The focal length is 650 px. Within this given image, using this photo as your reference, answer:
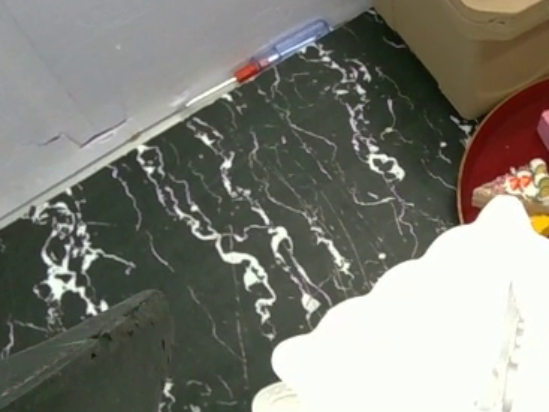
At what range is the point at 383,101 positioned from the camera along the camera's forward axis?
2.232ft

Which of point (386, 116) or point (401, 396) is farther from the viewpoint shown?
point (386, 116)

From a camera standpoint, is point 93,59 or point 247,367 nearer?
point 247,367

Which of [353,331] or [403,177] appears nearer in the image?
[353,331]

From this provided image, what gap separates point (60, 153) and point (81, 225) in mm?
83

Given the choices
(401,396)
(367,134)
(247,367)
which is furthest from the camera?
(367,134)

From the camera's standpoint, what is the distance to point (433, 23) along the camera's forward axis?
1.923 feet

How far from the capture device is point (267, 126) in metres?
0.693

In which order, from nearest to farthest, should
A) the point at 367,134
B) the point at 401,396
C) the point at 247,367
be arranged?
the point at 401,396 < the point at 247,367 < the point at 367,134

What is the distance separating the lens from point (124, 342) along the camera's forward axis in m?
0.127

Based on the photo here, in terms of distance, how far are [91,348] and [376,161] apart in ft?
1.825

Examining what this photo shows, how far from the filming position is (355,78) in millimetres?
701

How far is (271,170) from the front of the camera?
0.666m

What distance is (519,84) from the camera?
2.031 feet

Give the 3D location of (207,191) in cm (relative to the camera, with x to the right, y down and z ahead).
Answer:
(-6.4, -1.5, 66.8)

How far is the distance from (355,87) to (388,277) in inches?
16.43

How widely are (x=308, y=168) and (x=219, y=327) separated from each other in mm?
181

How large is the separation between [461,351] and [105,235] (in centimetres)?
45.1

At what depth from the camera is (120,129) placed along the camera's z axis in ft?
2.352

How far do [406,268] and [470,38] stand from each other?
0.973 feet

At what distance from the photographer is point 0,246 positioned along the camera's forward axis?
681 millimetres

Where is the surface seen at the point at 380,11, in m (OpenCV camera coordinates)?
(0.119, -0.215, 0.711)

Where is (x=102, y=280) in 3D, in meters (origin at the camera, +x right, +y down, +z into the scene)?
(-0.160, 0.072, 0.643)
